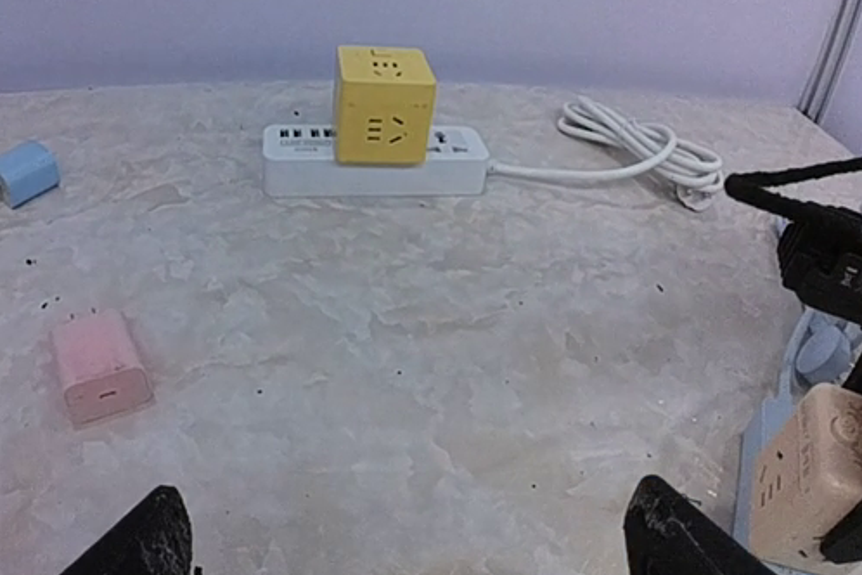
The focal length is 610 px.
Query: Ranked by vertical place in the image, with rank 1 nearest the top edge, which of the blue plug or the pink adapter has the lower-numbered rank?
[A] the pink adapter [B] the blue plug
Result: B
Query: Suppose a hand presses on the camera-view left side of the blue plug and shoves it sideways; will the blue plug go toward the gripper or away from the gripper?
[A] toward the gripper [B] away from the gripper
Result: A
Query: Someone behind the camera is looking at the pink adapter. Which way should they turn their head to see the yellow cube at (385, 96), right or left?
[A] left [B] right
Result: B
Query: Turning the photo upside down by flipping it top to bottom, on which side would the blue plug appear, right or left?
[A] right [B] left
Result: B
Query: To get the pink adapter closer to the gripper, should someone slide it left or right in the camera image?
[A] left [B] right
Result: B
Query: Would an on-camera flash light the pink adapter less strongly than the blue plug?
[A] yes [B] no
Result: B
